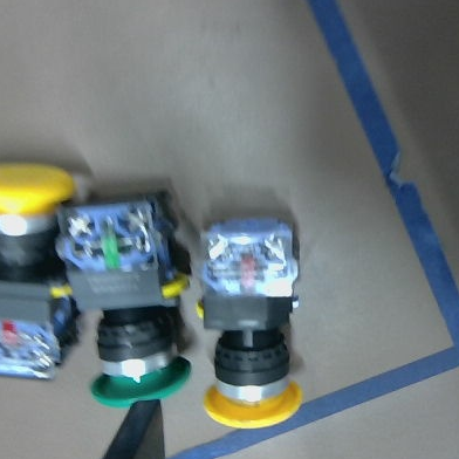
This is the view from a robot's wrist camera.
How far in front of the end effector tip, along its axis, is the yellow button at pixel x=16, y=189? Estimated 4 cm.
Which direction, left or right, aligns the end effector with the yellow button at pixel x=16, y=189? Pretty sure it's left.
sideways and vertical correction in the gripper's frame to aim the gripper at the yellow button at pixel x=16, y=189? It's 11 cm to the left and 6 cm up.
